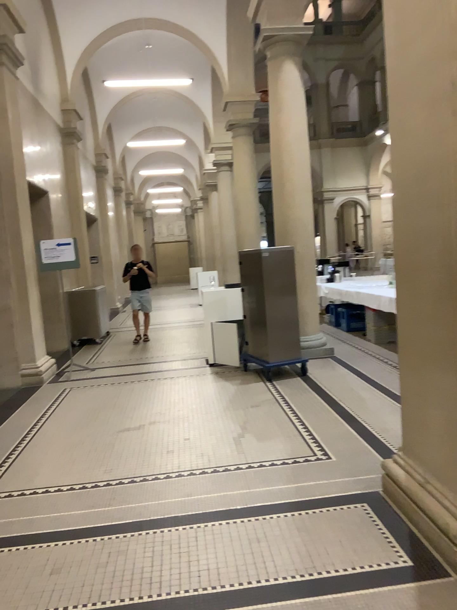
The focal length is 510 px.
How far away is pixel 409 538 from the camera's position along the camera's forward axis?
247 cm

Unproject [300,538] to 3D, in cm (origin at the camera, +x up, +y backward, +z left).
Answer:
(-117, -254, -35)

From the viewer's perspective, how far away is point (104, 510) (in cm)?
299

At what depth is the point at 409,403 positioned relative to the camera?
268 centimetres

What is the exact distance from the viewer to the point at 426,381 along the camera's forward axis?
8.13 feet

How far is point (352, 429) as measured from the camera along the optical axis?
13.1 feet

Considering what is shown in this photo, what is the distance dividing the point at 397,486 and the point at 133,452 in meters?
1.97

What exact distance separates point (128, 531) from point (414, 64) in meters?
2.76

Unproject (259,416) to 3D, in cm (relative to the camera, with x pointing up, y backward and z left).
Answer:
(-100, -447, -26)

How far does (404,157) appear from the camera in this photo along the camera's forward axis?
2.53 metres

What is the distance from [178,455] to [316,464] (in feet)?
3.32

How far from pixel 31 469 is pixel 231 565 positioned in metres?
1.95

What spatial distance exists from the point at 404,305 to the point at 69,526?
2.19 meters

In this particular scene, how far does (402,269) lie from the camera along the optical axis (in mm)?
2676

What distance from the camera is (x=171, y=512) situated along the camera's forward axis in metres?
2.90

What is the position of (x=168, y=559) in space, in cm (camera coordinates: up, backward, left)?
(-123, -244, 29)

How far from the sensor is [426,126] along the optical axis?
2293 millimetres
